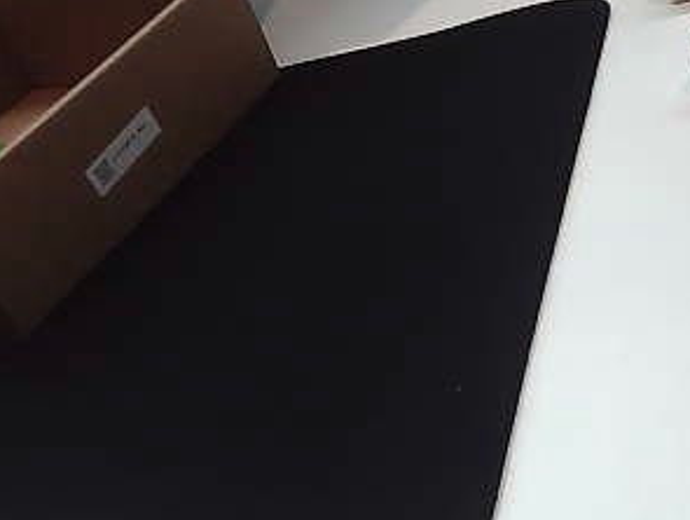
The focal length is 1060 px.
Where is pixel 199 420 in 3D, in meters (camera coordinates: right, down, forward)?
(-0.045, 0.050, 0.330)

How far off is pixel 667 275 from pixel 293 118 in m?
0.215

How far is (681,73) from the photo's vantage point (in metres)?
0.385

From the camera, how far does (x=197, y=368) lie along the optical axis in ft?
1.154

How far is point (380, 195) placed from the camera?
1.295 ft

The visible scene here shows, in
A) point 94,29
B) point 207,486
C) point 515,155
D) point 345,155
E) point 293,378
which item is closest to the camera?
point 207,486

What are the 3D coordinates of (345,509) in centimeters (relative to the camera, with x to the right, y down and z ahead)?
(0.0, 6.6, 27.7)

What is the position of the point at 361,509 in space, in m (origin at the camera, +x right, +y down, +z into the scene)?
(0.004, 0.065, 0.275)

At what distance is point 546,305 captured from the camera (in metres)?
0.313

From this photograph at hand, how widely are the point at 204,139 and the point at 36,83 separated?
19.3 centimetres

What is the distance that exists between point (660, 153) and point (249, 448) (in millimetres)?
165

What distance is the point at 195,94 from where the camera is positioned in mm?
468

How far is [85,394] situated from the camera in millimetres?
365

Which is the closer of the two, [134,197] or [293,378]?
[293,378]

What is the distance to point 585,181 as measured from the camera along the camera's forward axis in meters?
0.356

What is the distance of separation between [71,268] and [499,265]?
181mm

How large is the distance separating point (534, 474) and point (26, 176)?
232mm

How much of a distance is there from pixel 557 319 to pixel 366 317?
0.064 meters

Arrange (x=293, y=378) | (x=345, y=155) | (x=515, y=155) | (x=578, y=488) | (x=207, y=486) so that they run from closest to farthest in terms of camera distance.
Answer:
(x=578, y=488)
(x=207, y=486)
(x=293, y=378)
(x=515, y=155)
(x=345, y=155)

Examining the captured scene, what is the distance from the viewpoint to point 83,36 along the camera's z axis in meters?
0.568

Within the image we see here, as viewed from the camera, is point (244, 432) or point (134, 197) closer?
point (244, 432)

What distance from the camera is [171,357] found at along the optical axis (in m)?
0.363
